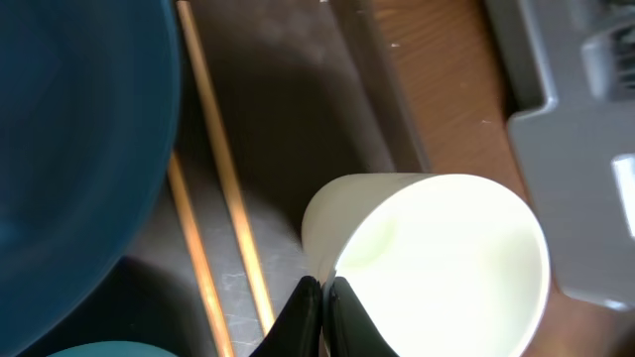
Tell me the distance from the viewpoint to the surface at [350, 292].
7.7 cm
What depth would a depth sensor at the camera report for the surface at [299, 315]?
7.0 cm
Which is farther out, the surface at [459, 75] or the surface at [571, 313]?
the surface at [571, 313]
